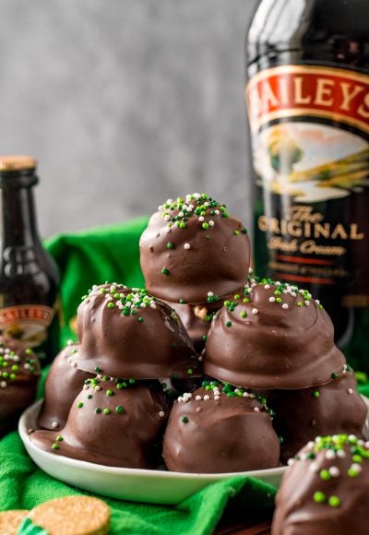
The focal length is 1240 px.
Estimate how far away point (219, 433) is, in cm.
46.4
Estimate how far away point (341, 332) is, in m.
0.639
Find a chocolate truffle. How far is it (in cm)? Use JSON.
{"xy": [272, 338], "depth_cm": 47.5}
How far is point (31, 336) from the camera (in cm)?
64.5
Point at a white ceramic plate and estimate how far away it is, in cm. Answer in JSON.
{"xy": [125, 476], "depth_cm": 47.0}
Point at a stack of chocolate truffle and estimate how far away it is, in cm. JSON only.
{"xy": [230, 340], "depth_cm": 48.1}
